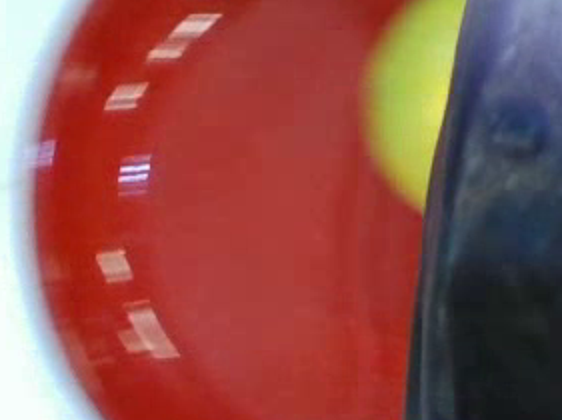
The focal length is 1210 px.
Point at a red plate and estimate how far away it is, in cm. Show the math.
Pixel: (229, 251)
Edge pixels: (42, 138), (406, 204)
Apparent size = √((406 − 42)² + (204 − 138)²) = 370 px
Physical size ≈ 14.1 cm
Depth = focal length × physical size / apparent size = 1210 × 14.1 / 370 = 46.1 cm
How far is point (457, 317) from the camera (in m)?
0.158
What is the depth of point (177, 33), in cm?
46.6
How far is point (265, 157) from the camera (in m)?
0.462
